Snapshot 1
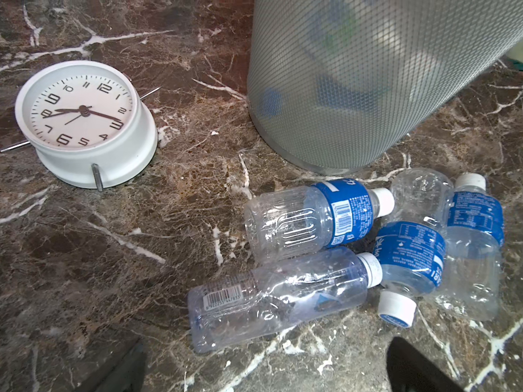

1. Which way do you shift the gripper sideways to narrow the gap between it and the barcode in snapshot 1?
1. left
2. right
2
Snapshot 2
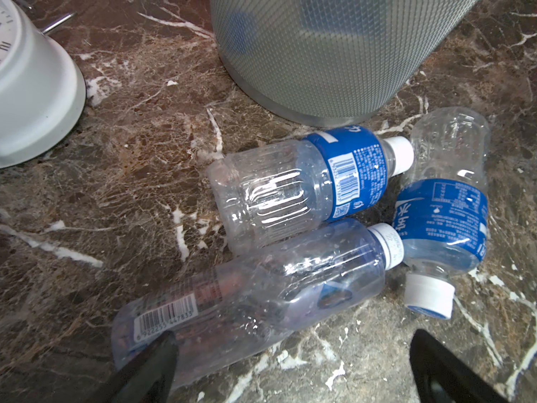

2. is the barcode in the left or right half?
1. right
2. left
2
